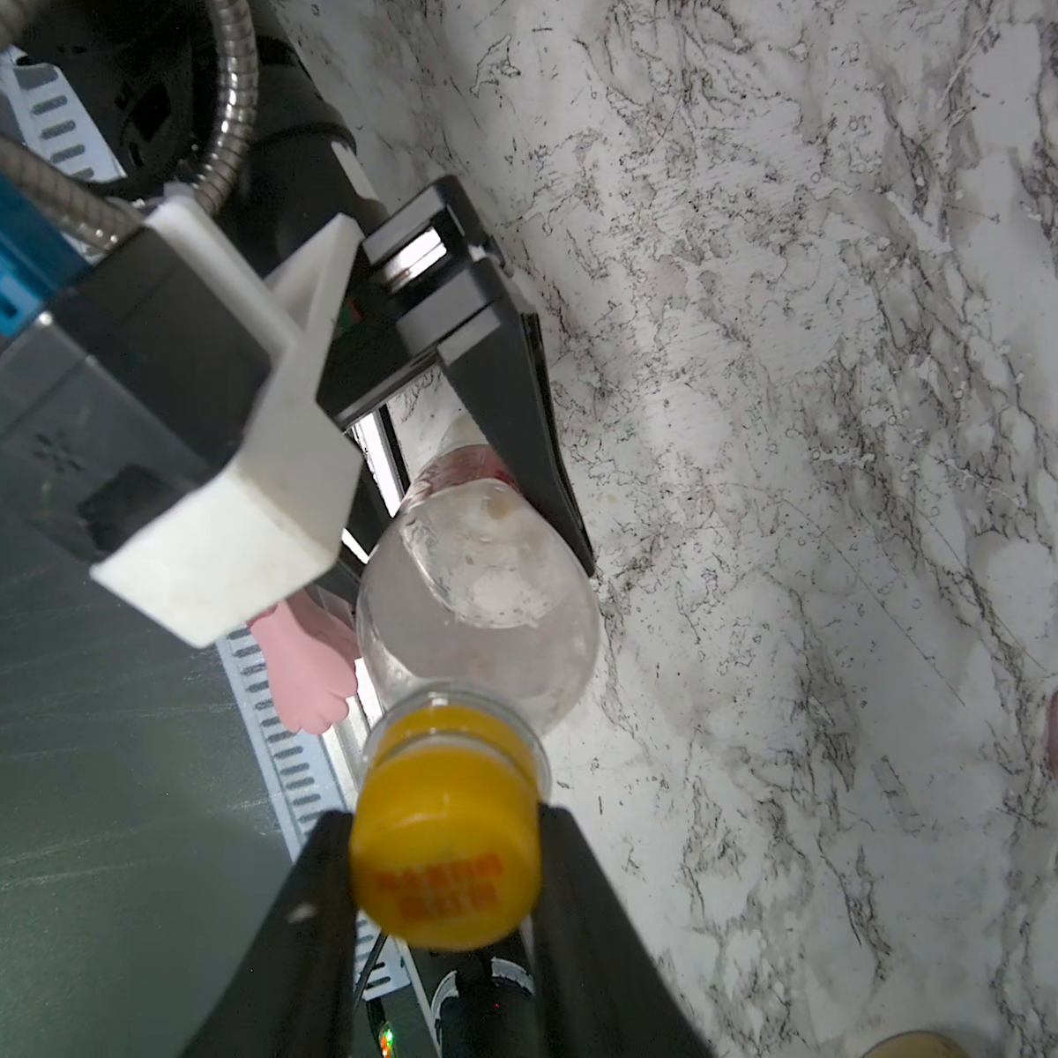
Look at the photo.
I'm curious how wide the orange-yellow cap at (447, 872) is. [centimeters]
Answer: 2.5 centimeters
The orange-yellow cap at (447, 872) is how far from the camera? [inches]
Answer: 3.1 inches
